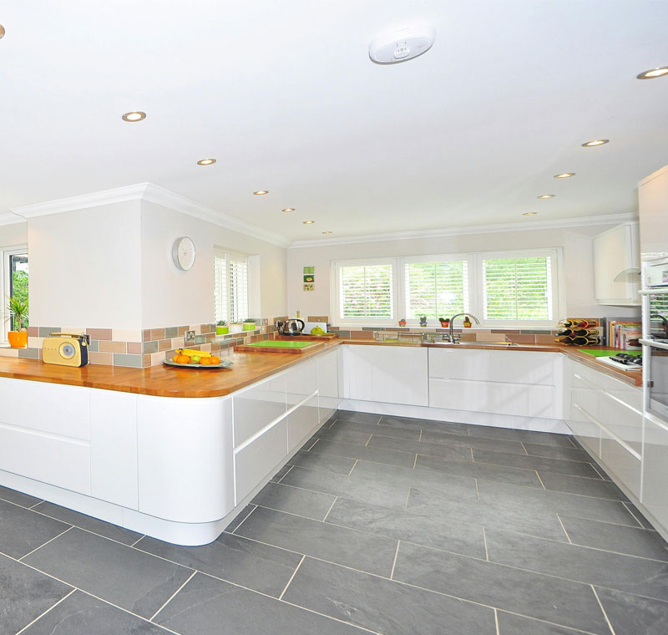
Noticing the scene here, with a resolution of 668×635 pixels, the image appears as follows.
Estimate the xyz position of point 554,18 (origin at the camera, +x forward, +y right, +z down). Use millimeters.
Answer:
(1137, 690, -932)

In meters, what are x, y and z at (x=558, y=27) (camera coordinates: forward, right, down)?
(1.17, 0.72, -0.93)

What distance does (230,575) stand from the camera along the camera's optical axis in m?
1.71

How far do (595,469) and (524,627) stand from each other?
184cm

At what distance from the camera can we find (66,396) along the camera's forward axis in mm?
2158

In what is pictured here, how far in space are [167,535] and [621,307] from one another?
4376 millimetres

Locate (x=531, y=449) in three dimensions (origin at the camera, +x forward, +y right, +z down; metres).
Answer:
(3.16, 1.72, 1.15)

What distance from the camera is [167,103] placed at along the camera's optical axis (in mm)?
1562

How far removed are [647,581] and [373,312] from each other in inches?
135

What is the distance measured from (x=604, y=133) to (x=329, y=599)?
8.71 feet

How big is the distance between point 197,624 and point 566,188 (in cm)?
354

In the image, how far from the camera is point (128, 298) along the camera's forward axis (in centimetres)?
268

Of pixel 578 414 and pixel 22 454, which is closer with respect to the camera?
pixel 22 454

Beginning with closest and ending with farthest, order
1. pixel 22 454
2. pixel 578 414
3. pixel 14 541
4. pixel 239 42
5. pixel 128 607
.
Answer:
pixel 239 42 → pixel 128 607 → pixel 14 541 → pixel 22 454 → pixel 578 414

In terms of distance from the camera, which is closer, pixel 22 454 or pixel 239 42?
pixel 239 42

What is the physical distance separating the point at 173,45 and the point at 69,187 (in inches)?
75.2

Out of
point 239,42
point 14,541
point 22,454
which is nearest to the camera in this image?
point 239,42

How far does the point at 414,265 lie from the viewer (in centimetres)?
452

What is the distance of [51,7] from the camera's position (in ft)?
3.46

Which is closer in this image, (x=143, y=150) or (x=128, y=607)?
(x=128, y=607)

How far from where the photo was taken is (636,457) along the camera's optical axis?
2.13m

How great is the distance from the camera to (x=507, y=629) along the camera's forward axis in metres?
1.41

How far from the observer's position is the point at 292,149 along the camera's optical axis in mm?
2070
